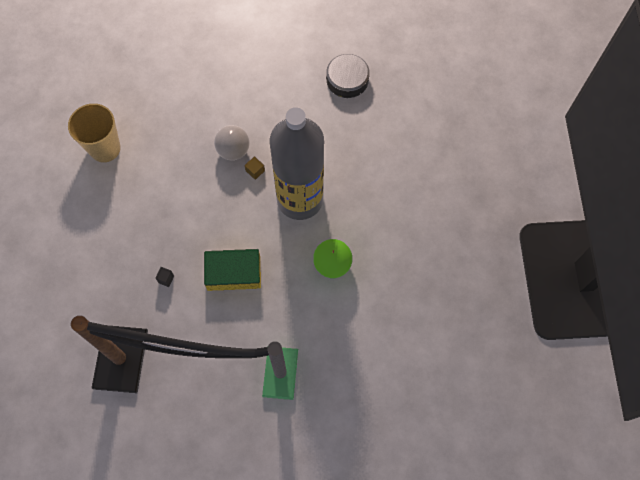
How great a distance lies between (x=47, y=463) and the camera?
1290mm

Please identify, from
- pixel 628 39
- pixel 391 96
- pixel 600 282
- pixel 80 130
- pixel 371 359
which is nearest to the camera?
pixel 628 39

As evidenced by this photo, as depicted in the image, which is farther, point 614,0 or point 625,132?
point 614,0

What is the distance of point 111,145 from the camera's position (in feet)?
4.697

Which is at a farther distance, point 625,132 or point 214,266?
point 214,266

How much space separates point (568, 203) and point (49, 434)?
3.340 ft

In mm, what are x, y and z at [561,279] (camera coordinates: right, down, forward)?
(435, 71, 1394)

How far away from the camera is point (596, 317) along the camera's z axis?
1.370 m

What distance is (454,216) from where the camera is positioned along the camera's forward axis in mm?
1447

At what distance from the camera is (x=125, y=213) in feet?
4.749

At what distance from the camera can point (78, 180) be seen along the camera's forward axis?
1471mm

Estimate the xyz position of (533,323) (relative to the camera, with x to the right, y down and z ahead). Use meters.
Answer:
(0.379, 0.148, 1.372)

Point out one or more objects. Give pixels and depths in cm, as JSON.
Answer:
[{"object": "monitor", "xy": [607, 219], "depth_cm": 121.8}, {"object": "bottle", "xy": [298, 165], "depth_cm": 122.7}]

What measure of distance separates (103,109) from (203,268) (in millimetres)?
346

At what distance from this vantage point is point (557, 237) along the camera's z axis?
1.422 m

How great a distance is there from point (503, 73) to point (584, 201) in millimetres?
372

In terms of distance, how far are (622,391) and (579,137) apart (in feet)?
1.403

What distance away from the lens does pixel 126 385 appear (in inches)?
51.99
